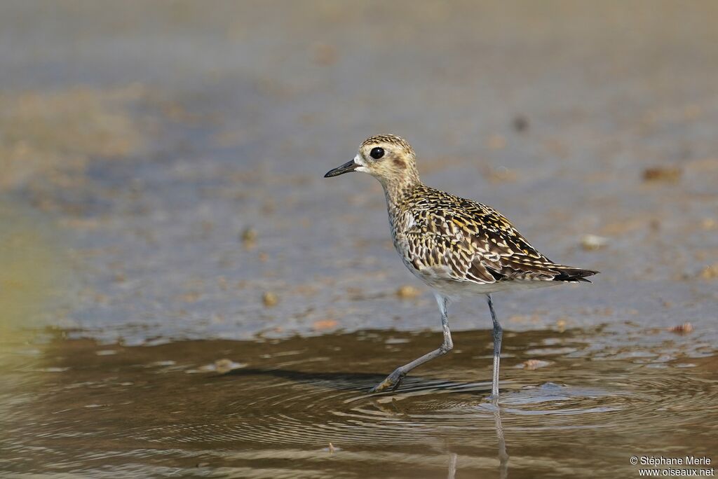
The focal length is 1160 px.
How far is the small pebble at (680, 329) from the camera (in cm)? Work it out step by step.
Edges: (670, 332), (692, 325)
Actual size ≈ 17.2 cm
Apparent size = sqrt((692 - 670)^2 + (332 - 325)^2) = 23 px
Depth = focal length * actual size / apparent size = 1160 * 17.2 / 23 = 867.5 cm
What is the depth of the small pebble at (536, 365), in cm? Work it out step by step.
Edges: (517, 364), (550, 364)
Actual size ≈ 23.5 cm
Apparent size = 550 - 517 = 33 px
Depth = focal length * actual size / apparent size = 1160 * 23.5 / 33 = 826.1 cm
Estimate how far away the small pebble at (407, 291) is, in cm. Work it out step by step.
Edges: (395, 292), (419, 292)
Actual size ≈ 21.3 cm
Apparent size = 419 - 395 = 24 px
Depth = focal length * actual size / apparent size = 1160 * 21.3 / 24 = 1029.5 cm
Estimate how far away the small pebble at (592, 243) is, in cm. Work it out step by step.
Edges: (580, 240), (607, 244)
Actual size ≈ 25.3 cm
Apparent size = sqrt((607 - 580)^2 + (244 - 240)^2) = 27 px
Depth = focal length * actual size / apparent size = 1160 * 25.3 / 27 = 1087.0 cm
